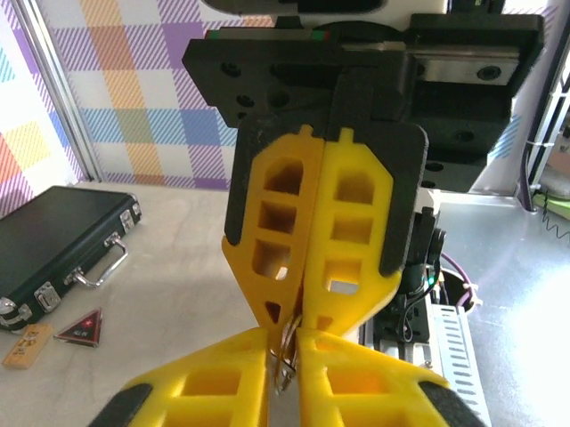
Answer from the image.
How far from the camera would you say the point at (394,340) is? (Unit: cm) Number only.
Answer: 44.6
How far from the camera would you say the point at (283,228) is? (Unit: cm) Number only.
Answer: 10.4
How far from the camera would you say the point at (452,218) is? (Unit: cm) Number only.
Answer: 66.1
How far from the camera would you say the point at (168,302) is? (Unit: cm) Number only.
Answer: 52.4
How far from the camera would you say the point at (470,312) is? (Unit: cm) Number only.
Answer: 47.8
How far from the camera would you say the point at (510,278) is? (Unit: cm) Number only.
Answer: 52.3
